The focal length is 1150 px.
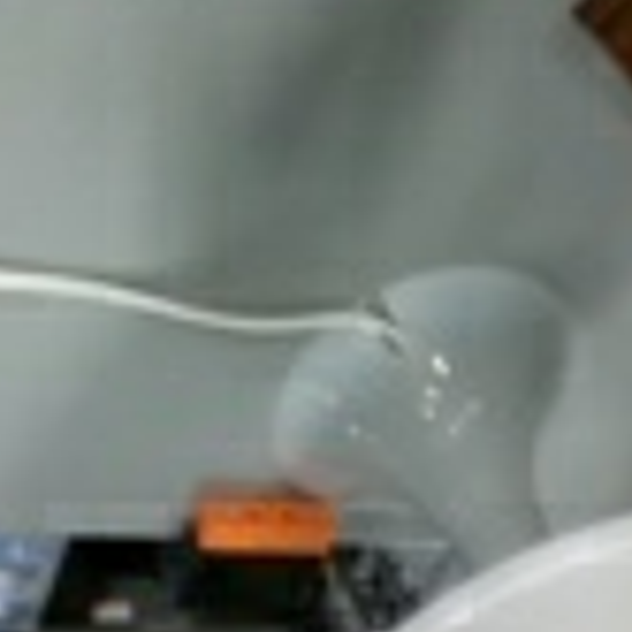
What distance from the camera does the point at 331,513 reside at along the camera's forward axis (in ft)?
1.563

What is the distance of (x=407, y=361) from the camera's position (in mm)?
418

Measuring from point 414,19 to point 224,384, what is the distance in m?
0.147

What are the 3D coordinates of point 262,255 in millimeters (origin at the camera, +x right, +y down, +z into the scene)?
(-18, -20, 386)

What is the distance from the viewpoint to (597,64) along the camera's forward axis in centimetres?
37.5

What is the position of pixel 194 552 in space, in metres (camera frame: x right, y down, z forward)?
(-0.050, 0.097, 0.468)

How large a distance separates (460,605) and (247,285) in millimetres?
147

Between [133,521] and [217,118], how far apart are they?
0.580 feet

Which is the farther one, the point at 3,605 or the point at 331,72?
the point at 3,605

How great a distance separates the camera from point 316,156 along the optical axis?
36.8 cm

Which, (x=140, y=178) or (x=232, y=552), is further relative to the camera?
(x=232, y=552)

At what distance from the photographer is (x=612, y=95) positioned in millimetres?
385

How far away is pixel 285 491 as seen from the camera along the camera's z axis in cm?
46.3

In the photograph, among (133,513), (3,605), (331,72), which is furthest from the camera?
(3,605)

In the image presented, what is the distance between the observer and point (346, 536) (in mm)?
489

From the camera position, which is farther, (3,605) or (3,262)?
(3,605)

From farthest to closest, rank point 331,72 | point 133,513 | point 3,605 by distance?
1. point 3,605
2. point 133,513
3. point 331,72

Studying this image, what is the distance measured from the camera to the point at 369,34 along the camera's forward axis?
347 mm

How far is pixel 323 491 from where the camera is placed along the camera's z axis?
1.534ft

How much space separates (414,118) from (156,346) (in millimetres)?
117

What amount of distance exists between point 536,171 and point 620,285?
7.3 centimetres

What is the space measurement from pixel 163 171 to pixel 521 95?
11.7cm

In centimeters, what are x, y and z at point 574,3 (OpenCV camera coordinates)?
(7.9, -9.5, 35.9)
